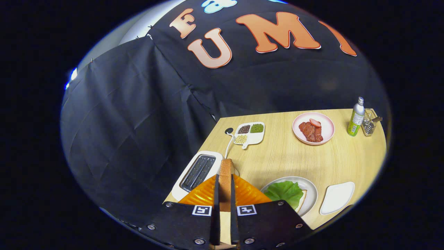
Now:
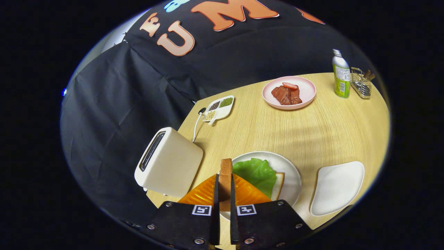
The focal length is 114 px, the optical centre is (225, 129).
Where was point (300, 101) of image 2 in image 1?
[322, 139]
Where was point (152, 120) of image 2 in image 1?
[170, 129]
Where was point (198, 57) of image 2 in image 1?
[230, 73]
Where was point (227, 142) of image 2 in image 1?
[262, 167]
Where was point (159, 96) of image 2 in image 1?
[179, 105]
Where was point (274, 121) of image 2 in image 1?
[300, 153]
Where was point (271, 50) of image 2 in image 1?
[302, 83]
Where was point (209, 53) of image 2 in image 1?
[243, 74]
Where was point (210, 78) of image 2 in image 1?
[236, 96]
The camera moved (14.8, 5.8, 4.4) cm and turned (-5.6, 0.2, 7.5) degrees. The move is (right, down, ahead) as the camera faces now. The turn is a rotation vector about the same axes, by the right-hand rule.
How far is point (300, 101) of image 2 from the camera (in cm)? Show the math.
Same point in image 1: (322, 139)
Lens distortion: too large to triangulate
Estimated depth ≈ 28.9 cm
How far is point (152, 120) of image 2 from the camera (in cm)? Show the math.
Same point in image 1: (170, 129)
Lens distortion: too large to triangulate
Estimated depth ≈ 81.2 cm
